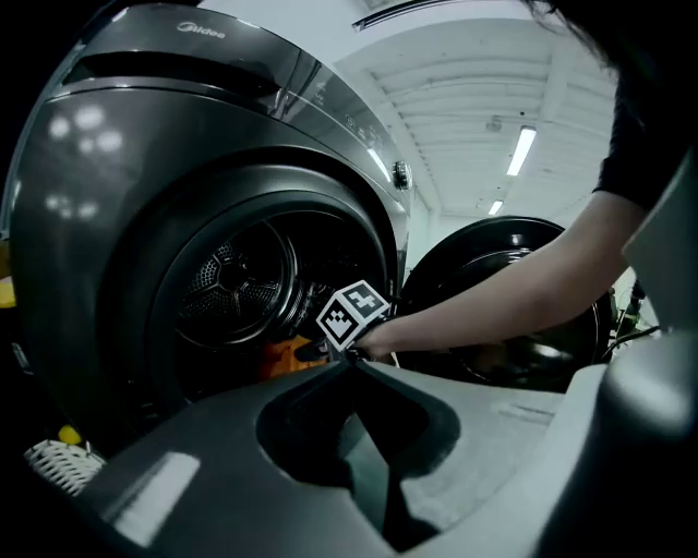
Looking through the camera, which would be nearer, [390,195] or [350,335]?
[350,335]

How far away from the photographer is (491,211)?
364.3cm

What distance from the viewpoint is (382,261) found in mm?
308

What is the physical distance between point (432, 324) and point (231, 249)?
619mm

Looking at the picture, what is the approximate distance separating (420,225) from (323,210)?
4.230m

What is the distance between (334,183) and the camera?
16.2cm

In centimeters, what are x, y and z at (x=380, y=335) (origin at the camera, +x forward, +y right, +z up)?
(23.4, 4.1, -7.7)

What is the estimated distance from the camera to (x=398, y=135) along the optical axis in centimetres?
179.5

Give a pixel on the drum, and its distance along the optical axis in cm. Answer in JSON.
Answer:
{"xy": [235, 283], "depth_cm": 51.8}

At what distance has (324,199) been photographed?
0.157 meters

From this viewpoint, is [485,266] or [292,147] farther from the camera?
[485,266]

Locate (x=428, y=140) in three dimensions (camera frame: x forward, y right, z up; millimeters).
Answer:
(1957, 1183, 2243)

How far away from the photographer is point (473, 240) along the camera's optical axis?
247mm

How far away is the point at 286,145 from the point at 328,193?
0.213ft

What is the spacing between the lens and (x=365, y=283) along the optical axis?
27.0cm

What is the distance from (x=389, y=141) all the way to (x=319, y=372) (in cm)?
36.8

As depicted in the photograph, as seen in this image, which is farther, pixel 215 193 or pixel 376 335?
pixel 376 335

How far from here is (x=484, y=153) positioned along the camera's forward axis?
5.935 ft
